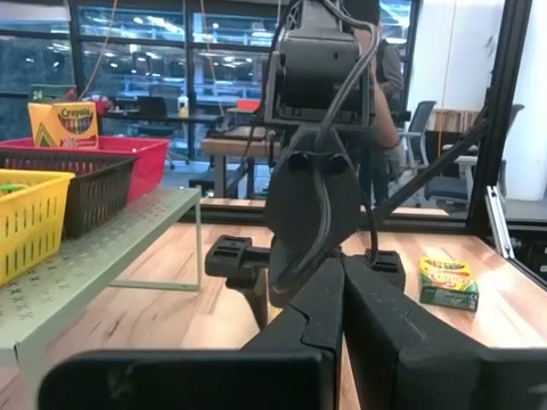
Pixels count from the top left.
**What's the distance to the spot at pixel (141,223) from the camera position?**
35.0cm.

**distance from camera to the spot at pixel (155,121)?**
Roughly 379.8cm.

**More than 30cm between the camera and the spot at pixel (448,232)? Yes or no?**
Yes.

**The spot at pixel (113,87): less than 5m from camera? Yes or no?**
Yes.

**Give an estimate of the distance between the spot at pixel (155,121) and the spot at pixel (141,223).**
Just about 369.9cm.

